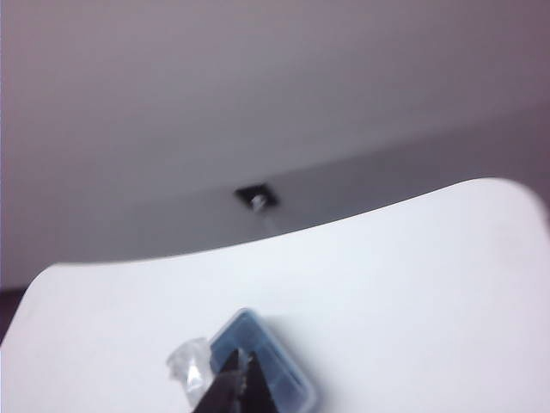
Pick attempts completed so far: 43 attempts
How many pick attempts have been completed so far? So far, 43 attempts have been completed.
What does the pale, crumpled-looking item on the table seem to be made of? It looks like it could be clear or whitish plastic, though the blur makes it hard to be sure.
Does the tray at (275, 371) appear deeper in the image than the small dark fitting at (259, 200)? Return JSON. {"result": false}
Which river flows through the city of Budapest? The Danube
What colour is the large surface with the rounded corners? White
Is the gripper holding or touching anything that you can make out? Can't tell; the view is too blurry
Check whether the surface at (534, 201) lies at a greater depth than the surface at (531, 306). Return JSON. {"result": true}
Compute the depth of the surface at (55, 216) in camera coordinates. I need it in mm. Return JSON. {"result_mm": 1165}
